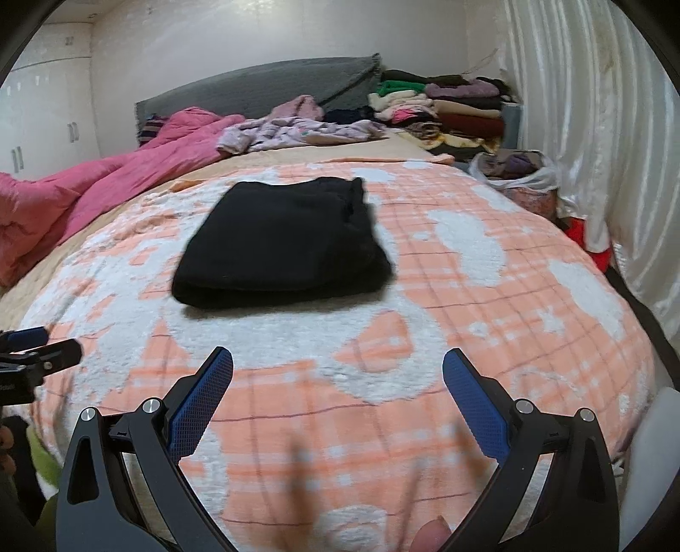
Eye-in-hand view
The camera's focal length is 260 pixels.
Operator: The surface at (180, 432) — depth in inches?
Robot: 2.3 inches
Operator: How far apart, point to point, are the surface at (192, 129) and the surface at (531, 345) in inches?
Robot: 77.7 inches
Operator: Tell me how much more distant the surface at (375, 123) is than the surface at (313, 332). Give it in inches.
Robot: 30.0 inches
